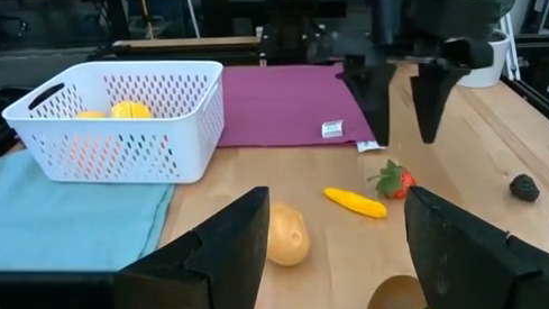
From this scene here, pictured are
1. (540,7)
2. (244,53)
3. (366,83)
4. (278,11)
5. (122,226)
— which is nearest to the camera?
(366,83)

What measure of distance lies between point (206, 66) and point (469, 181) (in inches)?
13.00

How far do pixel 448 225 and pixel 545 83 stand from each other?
0.774m

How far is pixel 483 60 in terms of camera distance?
323 millimetres

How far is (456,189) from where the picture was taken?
0.358 m

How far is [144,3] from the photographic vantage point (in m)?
2.299

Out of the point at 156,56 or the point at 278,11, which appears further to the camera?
the point at 156,56

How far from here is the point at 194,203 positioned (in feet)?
1.206

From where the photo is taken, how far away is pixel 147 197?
0.374 metres

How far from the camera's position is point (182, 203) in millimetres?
369

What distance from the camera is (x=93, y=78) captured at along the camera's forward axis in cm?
47.2

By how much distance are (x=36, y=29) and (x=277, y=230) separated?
3808 mm

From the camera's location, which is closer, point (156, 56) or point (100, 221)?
point (100, 221)

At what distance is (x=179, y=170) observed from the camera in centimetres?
37.2

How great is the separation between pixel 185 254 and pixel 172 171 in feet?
1.046

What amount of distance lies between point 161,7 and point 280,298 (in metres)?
2.616

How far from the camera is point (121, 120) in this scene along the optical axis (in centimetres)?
33.8

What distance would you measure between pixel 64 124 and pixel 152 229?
0.126 m

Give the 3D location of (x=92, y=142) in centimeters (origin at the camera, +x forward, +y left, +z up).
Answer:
(35.8, 17.1, 1.2)

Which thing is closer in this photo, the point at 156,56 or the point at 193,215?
the point at 193,215

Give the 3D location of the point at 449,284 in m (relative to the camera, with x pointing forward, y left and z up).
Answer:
(0.077, -0.038, -0.028)

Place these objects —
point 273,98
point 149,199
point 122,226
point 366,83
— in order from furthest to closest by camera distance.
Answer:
1. point 273,98
2. point 149,199
3. point 122,226
4. point 366,83

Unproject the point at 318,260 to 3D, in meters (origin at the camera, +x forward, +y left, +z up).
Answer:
(0.301, -0.037, -0.087)
